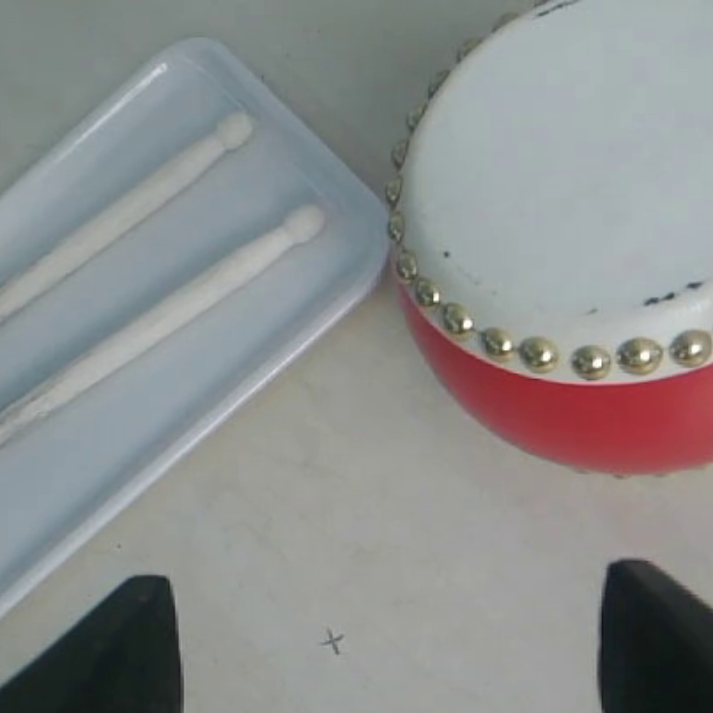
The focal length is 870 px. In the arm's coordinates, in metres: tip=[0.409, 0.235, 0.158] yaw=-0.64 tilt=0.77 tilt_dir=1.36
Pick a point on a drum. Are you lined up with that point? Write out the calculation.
Drum: at (637, 190)
Spot straight below the gripper: (579, 668)
Gap right in the picture ≈ 0.036 m
Gap up in the picture ≈ 0.108 m
Picture right, in the arm's axes = (cos(yaw), sin(yaw)) = (cos(-0.64), sin(-0.64)) = (0.802, -0.597)
Picture up, in the arm's axes = (-sin(yaw), cos(yaw)) = (0.597, 0.802)
Move = gap right · picture right + gap up · picture up = 0.036 · (0.802, -0.597) + 0.108 · (0.597, 0.802) = (0.093, 0.065) m
Goal = tip + move = (0.409, 0.235) + (0.093, 0.065) = (0.502, 0.300) m
Length of the move = √(0.093² + 0.065²) = 0.113 m
Lined up (within 0.02 m)? 0.113 ≥ 0.02, so no
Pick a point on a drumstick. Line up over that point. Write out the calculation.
Drumstick: at (190, 163)
Spot straight below the gripper: (579, 668)
Gap right in the picture ≈ -0.164 m
Gap up in the picture ≈ 0.224 m
Picture right, in the arm's axes = (cos(yaw), sin(yaw)) = (cos(-0.64), sin(-0.64)) = (0.802, -0.597)
Picture up, in the arm's axes = (-sin(yaw), cos(yaw)) = (0.597, 0.802)
Move = gap right · picture right + gap up · picture up = -0.164 · (0.802, -0.597) + 0.224 · (0.597, 0.802) = (0.002, 0.278) m
Goal = tip + move = (0.409, 0.235) + (0.002, 0.278) = (0.411, 0.513) m
Length of the move = √(0.002² + 0.278²) = 0.278 m
Lined up before moving (within 0.02 m)? 0.278 ≥ 0.02, so no
